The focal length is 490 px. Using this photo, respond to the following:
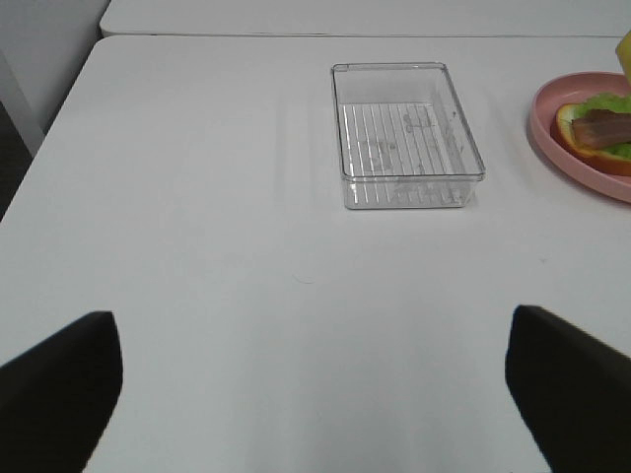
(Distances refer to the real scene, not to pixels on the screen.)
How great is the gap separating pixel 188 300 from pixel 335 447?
0.165 m

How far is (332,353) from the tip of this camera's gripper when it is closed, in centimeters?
26.7

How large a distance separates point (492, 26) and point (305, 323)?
0.559 m

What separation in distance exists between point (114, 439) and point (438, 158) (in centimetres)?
39.7

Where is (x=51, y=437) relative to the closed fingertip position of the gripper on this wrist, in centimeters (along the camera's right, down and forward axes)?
(-4.9, 1.0, -2.9)

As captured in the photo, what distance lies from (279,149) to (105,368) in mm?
437

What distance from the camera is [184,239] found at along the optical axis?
448 mm

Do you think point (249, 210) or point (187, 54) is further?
point (187, 54)

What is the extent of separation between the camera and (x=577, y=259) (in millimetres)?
443

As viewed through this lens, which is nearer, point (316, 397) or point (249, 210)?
point (316, 397)

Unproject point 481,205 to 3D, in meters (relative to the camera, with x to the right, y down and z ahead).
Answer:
(0.167, -0.009, 0.486)

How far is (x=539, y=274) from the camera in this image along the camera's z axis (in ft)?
1.415

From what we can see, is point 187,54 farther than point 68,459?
Yes

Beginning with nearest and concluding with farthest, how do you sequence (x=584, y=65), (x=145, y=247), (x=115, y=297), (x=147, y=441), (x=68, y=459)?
(x=68, y=459) → (x=147, y=441) → (x=115, y=297) → (x=145, y=247) → (x=584, y=65)

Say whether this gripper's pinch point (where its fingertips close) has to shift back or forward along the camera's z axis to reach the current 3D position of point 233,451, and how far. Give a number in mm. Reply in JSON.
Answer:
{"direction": "forward", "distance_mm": 208}

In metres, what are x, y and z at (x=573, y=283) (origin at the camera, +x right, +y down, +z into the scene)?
(0.225, 0.059, 0.425)

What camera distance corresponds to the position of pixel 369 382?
14.24 inches

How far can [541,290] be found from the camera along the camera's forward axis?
0.420 metres

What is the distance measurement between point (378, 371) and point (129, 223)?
264 mm

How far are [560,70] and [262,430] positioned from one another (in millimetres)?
581

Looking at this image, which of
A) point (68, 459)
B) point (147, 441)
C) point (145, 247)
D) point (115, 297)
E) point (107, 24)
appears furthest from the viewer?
point (107, 24)

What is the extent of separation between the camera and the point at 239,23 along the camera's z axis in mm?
714

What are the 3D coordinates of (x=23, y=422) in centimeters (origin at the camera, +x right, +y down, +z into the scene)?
(-4.9, 3.5, 8.2)

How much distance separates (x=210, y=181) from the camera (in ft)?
1.638

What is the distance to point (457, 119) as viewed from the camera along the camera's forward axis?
0.508m

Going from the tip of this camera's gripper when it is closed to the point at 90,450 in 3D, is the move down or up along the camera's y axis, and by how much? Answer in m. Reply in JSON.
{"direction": "down", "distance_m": 0.019}

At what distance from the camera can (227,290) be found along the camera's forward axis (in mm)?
413
